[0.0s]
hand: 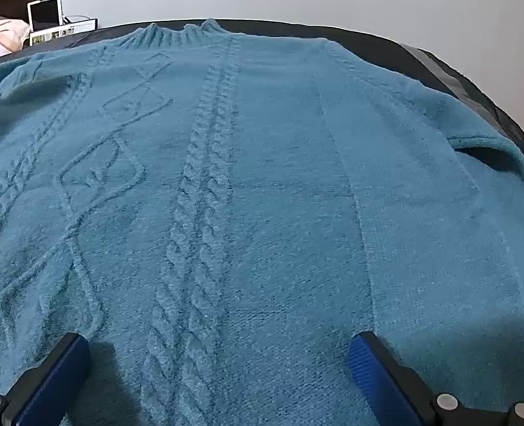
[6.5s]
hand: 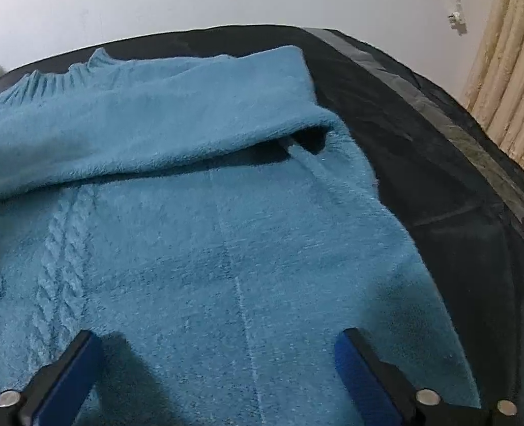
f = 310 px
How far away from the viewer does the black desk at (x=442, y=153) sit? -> 228 mm
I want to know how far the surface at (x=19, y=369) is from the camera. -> 85 mm
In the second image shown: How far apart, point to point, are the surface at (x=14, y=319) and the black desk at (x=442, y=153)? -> 304 mm
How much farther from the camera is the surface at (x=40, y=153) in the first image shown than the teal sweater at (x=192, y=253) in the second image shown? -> 39 mm
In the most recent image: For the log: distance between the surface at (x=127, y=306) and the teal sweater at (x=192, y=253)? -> 37 mm
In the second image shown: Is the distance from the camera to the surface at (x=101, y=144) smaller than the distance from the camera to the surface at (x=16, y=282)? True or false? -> false
